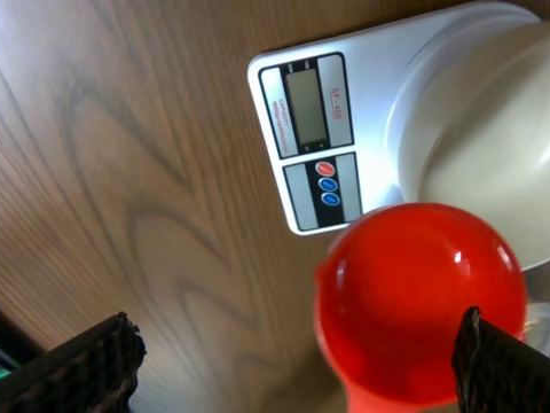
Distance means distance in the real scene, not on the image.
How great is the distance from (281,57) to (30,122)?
6.57 inches

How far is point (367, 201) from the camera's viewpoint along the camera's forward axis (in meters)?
0.301

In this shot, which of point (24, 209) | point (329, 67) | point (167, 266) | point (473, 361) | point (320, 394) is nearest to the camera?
point (473, 361)

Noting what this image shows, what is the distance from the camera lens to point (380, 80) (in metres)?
0.242

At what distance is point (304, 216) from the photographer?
0.309 meters

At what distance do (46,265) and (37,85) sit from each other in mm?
154

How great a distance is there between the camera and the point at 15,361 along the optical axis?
0.355 metres

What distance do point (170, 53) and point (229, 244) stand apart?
6.49 inches

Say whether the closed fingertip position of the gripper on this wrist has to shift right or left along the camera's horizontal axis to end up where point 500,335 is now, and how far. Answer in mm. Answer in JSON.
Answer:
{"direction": "right", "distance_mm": 44}

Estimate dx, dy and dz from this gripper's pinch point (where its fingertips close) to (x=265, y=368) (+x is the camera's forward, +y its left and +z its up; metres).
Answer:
(0.367, 0.017, -0.167)

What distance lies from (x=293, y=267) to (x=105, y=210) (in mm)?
173

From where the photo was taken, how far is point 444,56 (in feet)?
0.721

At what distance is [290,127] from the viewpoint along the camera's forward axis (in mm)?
259

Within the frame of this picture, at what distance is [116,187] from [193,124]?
0.078 metres

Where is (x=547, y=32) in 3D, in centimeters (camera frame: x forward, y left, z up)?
(16.6, -12.9, 8.2)

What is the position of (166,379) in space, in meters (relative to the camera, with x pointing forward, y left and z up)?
(0.440, 0.125, -0.201)

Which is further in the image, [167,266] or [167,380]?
[167,380]

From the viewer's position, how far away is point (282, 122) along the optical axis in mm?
257

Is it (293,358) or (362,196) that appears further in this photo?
(293,358)

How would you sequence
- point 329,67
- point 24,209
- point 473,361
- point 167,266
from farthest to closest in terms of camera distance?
point 167,266 → point 24,209 → point 329,67 → point 473,361

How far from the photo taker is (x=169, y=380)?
0.443 meters

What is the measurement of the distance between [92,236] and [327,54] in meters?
0.229

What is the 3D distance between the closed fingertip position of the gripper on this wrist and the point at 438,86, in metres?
0.175

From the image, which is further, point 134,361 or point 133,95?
point 133,95

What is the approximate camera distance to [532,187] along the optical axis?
10.80 inches

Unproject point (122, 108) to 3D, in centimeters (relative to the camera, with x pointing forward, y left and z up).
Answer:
(25.2, 10.0, 6.5)

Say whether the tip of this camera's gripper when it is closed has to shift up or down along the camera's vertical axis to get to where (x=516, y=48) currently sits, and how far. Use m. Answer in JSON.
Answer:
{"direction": "up", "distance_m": 0.109}
